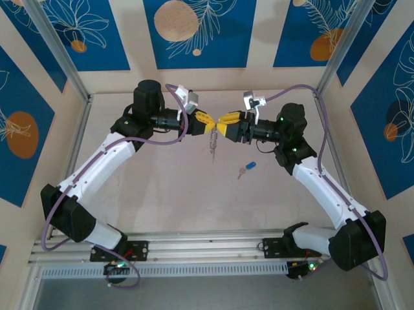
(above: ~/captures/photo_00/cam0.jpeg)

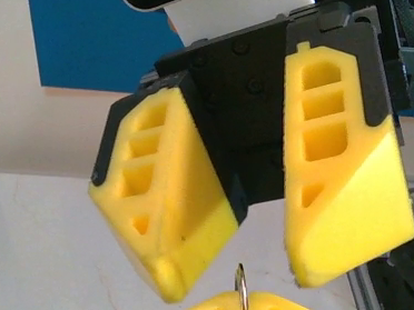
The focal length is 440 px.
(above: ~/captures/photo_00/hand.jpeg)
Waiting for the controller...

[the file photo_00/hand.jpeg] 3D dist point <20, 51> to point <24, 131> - 14.4 cm.
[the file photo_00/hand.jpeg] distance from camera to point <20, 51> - 68.2 cm.
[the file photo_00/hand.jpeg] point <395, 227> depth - 9.7 cm.
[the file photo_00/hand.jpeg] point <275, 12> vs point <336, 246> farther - Point <275, 12>.
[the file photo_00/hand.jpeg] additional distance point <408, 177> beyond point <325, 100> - 66.7 cm.
